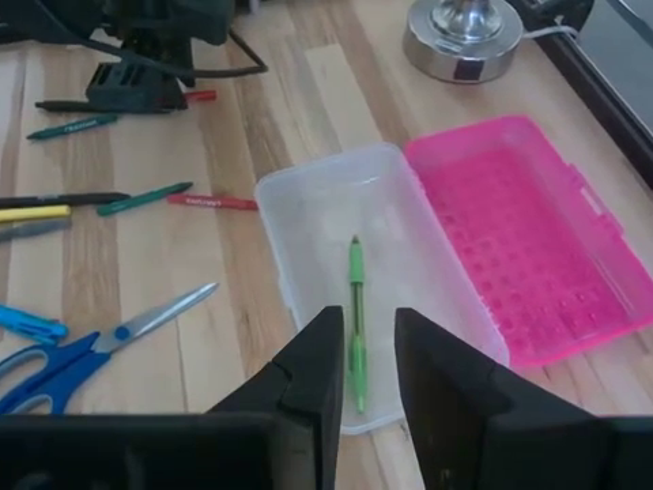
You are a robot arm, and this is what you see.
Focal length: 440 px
In this picture, how far from the camera is the blue-handled scissors at pixel (27, 374)?
12.8 in

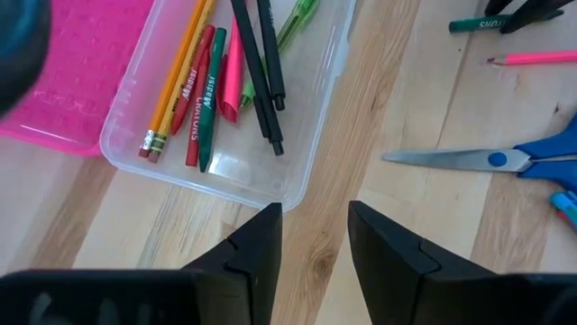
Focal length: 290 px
In this picture, how far from the camera is the yellow pencil at pixel (173, 76)?
8.5 in

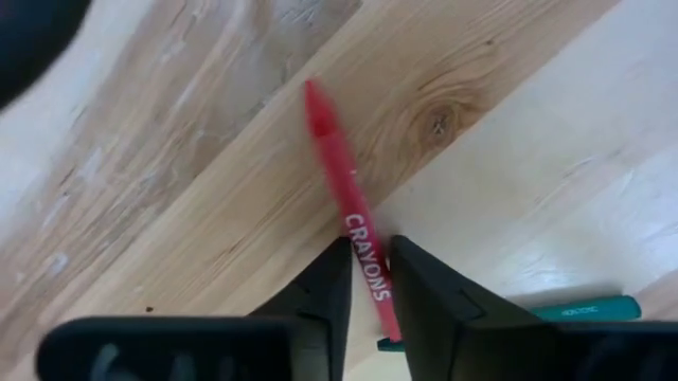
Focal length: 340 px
In this picture, how far from the camera is the surface at (529, 127)?
3.8 in

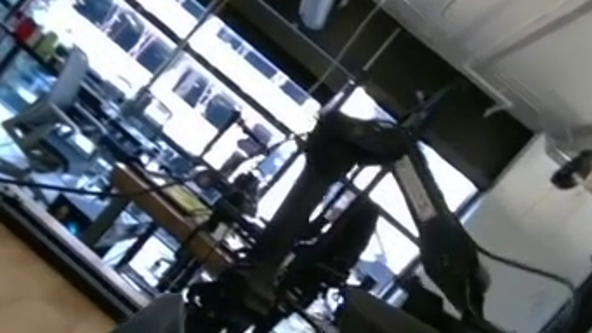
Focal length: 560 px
In this picture, how far from the camera is the surface at (349, 11)?
164.4 in

